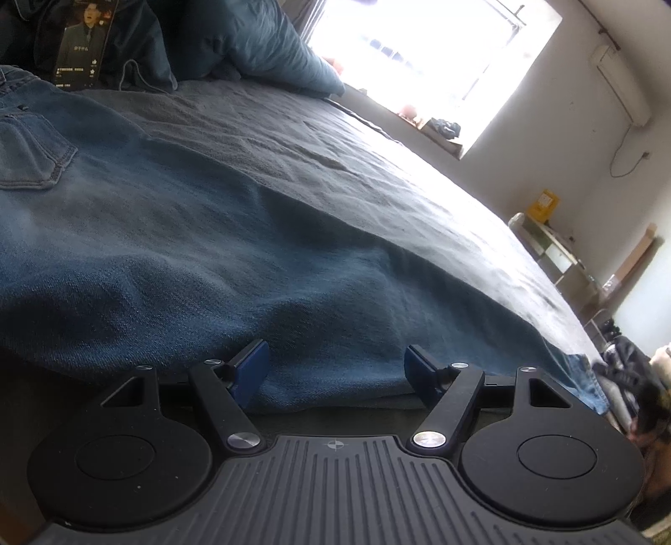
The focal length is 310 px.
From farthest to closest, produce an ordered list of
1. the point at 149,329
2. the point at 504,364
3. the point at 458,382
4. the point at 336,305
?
the point at 504,364, the point at 336,305, the point at 149,329, the point at 458,382

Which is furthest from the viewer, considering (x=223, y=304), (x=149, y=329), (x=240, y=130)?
(x=240, y=130)

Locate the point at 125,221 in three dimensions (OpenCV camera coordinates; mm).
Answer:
(-112, -29, 136)

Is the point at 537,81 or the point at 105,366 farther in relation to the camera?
the point at 537,81

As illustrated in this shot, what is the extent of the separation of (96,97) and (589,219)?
295.6cm

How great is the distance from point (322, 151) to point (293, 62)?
0.476m

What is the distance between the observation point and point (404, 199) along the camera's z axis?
595 mm

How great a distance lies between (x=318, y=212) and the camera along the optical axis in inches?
9.93

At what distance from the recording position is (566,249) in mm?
1750

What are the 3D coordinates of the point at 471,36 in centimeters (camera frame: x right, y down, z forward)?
(118.9, -214.1, 199.3)

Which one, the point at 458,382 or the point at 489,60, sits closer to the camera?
the point at 458,382

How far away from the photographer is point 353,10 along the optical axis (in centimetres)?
169.4

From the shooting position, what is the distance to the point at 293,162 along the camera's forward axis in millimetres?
414

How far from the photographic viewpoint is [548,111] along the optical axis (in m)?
1.770

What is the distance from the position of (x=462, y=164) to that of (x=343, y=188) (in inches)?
80.57

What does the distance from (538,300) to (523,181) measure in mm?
1883

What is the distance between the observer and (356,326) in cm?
18.7

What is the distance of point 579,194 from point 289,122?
2.604 m

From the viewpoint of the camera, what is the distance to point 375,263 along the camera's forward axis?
9.79 inches

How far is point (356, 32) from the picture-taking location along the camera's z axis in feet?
6.328

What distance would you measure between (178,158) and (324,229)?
12.8 centimetres

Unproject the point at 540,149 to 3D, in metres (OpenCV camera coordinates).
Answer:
(1.572, -0.995, 1.923)

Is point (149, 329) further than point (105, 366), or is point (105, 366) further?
point (149, 329)
